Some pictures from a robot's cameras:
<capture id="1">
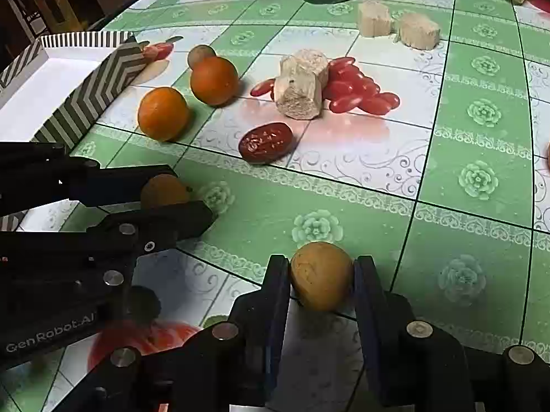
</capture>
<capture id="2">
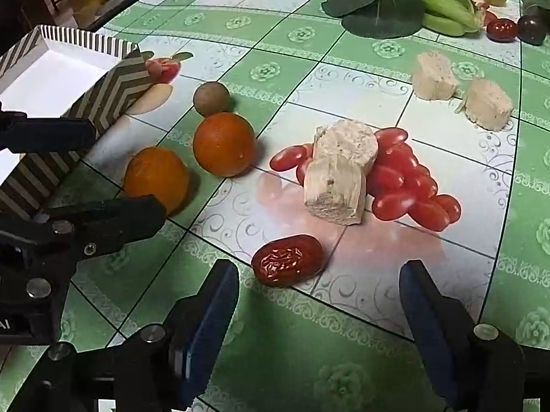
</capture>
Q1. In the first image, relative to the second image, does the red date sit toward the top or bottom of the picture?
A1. top

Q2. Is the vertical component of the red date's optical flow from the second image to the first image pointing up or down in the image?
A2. up

